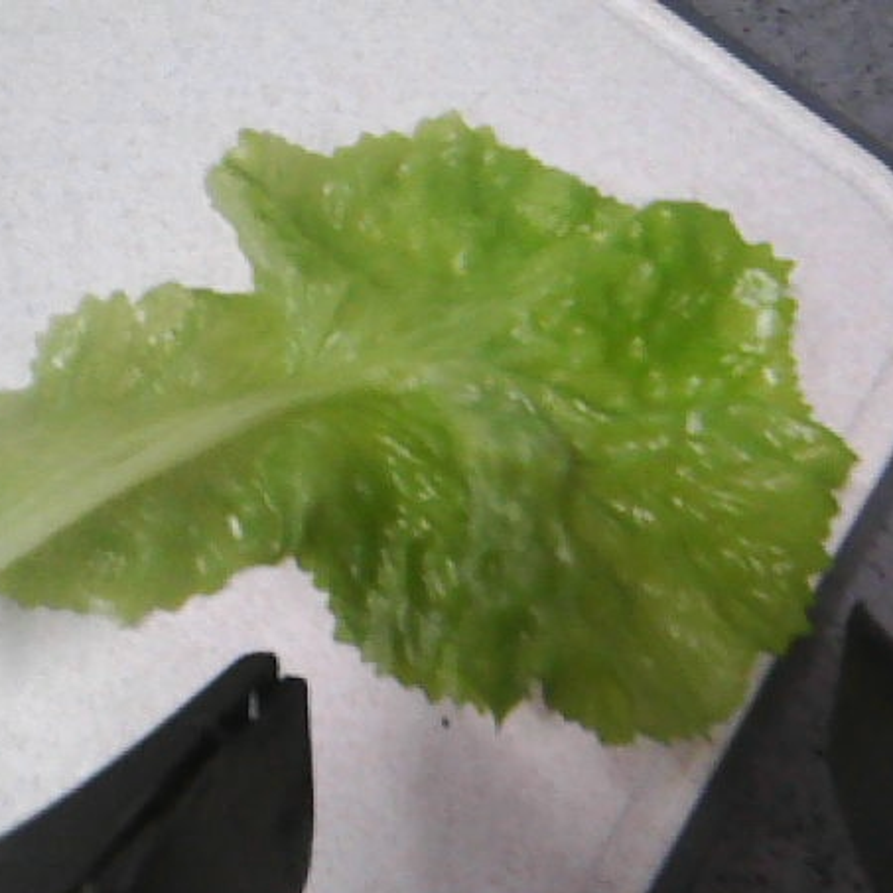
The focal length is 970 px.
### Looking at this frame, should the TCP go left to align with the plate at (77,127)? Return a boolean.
True

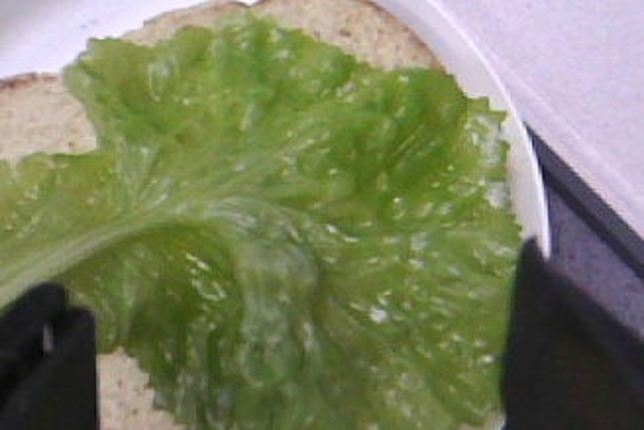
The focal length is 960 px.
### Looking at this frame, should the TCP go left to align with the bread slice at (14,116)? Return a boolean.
True

